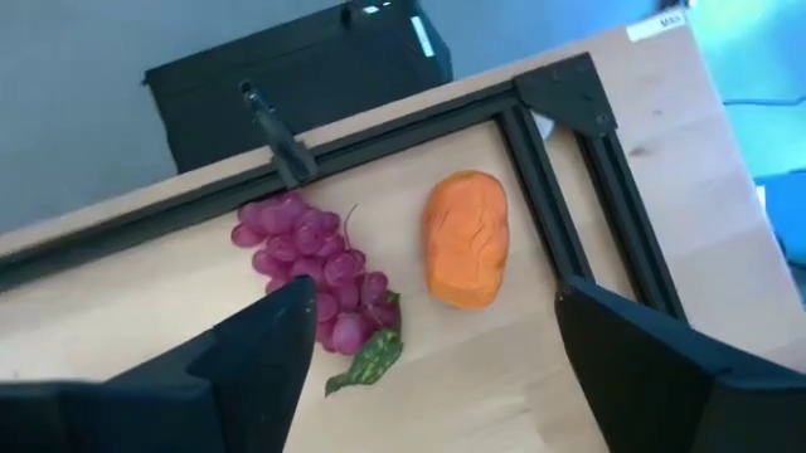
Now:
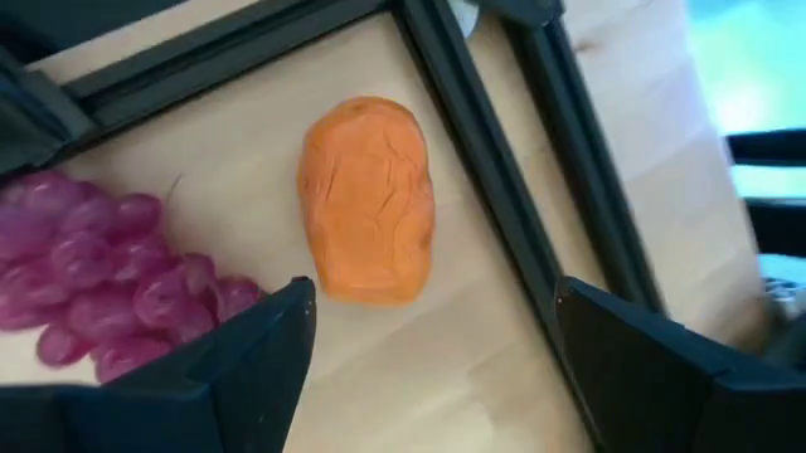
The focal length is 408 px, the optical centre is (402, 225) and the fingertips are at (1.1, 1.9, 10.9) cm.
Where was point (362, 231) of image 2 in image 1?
[459, 249]
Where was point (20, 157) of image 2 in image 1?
[283, 183]
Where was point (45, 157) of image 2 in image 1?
[293, 184]
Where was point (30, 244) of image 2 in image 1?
[283, 228]
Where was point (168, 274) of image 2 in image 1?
[345, 255]
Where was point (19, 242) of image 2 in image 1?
[279, 225]
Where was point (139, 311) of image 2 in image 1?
[326, 274]
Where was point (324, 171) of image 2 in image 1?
[441, 211]
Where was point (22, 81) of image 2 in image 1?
[291, 144]
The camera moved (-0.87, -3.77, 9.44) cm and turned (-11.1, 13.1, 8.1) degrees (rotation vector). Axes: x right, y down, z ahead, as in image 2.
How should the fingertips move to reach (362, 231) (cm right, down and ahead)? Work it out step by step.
Same point in image 1: (459, 249)
Lens distortion: small
Corrected for the turn = (459, 249) rotated by (11.1, -13.1, -8.1) degrees = (363, 168)
Shift in y = 168 - 231 = -63 px
Pixels from centre = 168 - 225 = -57 px
Depth = (focal length * move down - pixels from centre * move ahead) / shift = (408 * (-3.77) - (-57) * 9.44) / (-63) = (-1538.16 - (-538.08)) / (-63) = -1000.08 / (-63) = 15.9 cm
Right of the camera = (x - centre x) * depth / focal length = (362 - 402) * 15.9 / 408 = -1.6 cm
Down from the camera = (y - centre y) * depth / focal length = (231 - 225) * 15.9 / 408 = 0.2 cm
Offset = (right, down, depth) - fingertips = (-1.6, 0.2, 15.9) - (1.1, 1.9, 10.9) = (-2.7, -1.7, 5.0) cm
Is that point where the fingertips would close? no
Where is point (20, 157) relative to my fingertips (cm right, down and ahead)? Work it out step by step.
Same point in image 1: (283, 183)
Lens distortion: small
Corrected for the turn = (283, 183) rotated by (11.1, -13.1, -8.1) degrees = (154, 119)
Shift in x = 154 - 20 = 134 px
Pixels from centre = 154 - 402 = -248 px
Depth = (focal length * move right - pixels from centre * move ahead) / shift = (408 * (-0.87) - (-248) * 9.44) / 134 = (-354.96 - (-2341.12)) / 134 = 1986.16 / 134 = 14.8 cm
Right of the camera ≈ -14.1 cm
Down from the camera ≈ -2.5 cm
Offset = (right, down, depth) - fingertips = (-14.1, -2.5, 14.8) - (1.1, 1.9, 10.9) = (-15.2, -4.4, 3.9) cm
Is that point where the fingertips would close? no
